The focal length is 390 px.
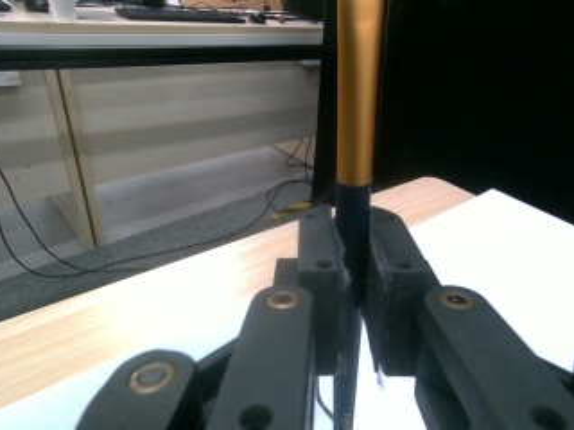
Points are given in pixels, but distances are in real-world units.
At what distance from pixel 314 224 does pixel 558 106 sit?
1.181 metres

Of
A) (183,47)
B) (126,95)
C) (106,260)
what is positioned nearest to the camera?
(183,47)

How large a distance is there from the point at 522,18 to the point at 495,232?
2.940ft

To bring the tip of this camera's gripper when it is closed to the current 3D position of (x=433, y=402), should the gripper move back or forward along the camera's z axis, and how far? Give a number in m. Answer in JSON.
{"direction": "back", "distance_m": 0.045}

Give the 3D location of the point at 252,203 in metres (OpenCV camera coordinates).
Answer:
(-0.165, -0.056, 1.896)

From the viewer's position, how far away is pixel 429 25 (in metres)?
1.279

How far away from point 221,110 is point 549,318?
1419 millimetres

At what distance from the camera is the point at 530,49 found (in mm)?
1021

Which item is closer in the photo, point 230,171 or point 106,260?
point 106,260

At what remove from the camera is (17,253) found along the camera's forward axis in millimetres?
1407

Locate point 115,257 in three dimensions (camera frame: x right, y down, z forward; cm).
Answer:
(-63.1, 15.6, 147.9)

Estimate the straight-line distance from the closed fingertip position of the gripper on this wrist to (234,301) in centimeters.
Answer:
25.1

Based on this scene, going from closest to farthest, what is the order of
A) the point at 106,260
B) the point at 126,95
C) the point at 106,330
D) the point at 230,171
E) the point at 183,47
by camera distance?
the point at 106,330 < the point at 183,47 < the point at 126,95 < the point at 106,260 < the point at 230,171

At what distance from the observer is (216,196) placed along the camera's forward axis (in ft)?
6.174

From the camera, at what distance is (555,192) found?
105.4 cm

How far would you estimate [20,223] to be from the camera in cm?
147.8

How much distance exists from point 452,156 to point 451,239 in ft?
3.249

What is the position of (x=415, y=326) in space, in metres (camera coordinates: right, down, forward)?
(0.025, 0.022, 0.075)

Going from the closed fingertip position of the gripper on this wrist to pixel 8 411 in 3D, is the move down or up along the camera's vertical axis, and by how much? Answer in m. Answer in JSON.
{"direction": "down", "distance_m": 0.106}

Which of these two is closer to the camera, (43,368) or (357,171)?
(357,171)

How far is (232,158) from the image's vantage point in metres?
2.049

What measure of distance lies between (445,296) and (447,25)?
140.2 centimetres

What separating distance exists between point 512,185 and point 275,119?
102.3 centimetres

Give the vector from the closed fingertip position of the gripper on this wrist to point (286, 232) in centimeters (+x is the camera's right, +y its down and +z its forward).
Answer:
(-1.7, 1.2, 33.8)

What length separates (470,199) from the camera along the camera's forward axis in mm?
517

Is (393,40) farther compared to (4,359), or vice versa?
(393,40)

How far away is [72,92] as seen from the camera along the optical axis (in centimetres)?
118.5
